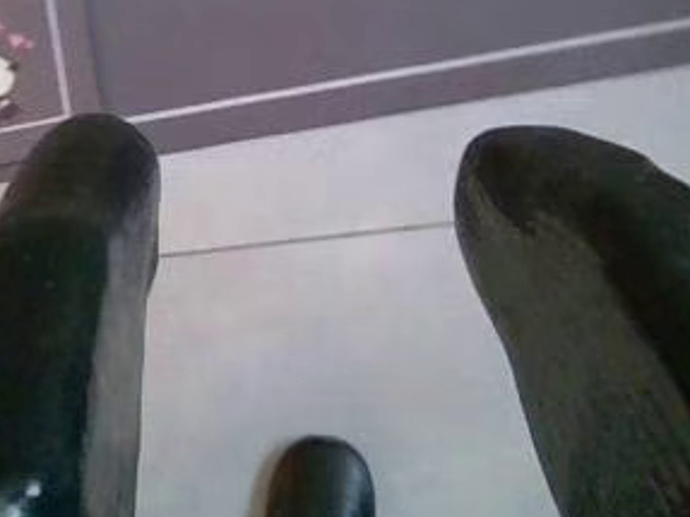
When the surface at (679, 111) and the surface at (655, 352) are compared by distance to the camera, the closer is the surface at (655, 352).
The camera is separated from the surface at (621, 56) by 63.9 cm.
Measured from the camera, the surface at (659, 78) is 64.1 cm away.
The estimated depth of the surface at (275, 42) from the camera is 63.0 cm.
The real-world distance between the surface at (655, 352) and the surface at (679, 111) is approximately 61.2 cm.
The surface at (277, 294) is at a depth of 63.4 cm.
The distance from the camera to the surface at (282, 150) is 63.4 cm.
